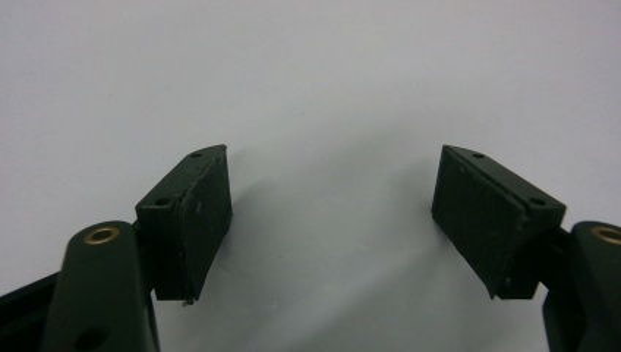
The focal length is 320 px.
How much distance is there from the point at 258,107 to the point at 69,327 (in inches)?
4.06

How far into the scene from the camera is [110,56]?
144 millimetres

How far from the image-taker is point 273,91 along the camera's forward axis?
0.139 metres

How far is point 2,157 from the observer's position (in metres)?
0.128

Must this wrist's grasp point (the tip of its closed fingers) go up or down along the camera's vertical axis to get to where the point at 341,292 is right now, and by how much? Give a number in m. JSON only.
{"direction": "down", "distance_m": 0.039}

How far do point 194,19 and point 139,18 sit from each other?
0.027 m

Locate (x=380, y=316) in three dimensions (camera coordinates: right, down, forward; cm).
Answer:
(2.4, 4.8, 10.9)

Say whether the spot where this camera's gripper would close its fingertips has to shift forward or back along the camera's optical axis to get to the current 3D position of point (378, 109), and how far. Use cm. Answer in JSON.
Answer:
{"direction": "forward", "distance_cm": 2.5}

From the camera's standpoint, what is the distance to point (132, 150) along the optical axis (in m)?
0.129

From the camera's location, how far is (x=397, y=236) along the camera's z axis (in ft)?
0.388

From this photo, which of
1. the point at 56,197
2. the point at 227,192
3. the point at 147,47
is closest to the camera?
the point at 227,192

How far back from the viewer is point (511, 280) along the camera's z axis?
76 millimetres

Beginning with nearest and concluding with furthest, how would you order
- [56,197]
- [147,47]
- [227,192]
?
[227,192] < [56,197] < [147,47]

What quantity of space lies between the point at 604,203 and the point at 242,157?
0.460 ft

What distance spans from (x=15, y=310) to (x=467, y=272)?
0.117 metres

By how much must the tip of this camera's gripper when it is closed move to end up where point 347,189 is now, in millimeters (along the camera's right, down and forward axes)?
(5, 3, 13)

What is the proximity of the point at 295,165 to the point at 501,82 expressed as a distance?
0.325 ft

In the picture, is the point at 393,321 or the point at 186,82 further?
the point at 186,82

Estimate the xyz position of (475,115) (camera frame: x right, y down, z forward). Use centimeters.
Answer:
(7.0, -2.6, 13.5)

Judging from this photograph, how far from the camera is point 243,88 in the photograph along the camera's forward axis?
0.456ft

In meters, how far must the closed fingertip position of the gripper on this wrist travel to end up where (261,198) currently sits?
0.031

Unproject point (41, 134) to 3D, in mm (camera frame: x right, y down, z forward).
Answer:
(-112, -18, 132)

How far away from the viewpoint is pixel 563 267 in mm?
68

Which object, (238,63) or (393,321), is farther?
(238,63)

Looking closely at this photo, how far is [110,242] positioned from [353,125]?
0.317 feet

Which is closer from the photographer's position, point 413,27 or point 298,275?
point 298,275

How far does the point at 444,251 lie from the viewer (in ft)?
0.340
